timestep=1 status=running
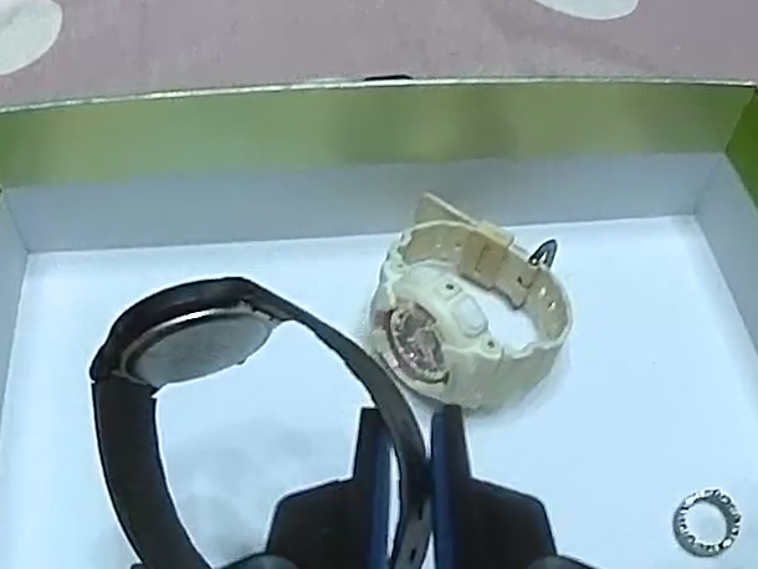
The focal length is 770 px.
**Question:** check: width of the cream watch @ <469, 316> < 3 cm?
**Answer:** No

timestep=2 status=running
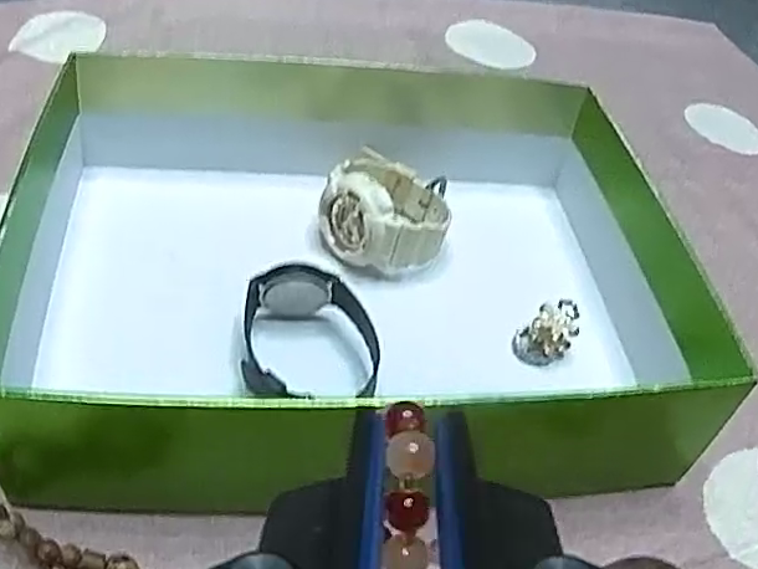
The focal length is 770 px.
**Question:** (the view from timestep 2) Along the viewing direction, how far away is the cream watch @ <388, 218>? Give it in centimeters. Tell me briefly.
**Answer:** Somewhere near 34.7 cm.

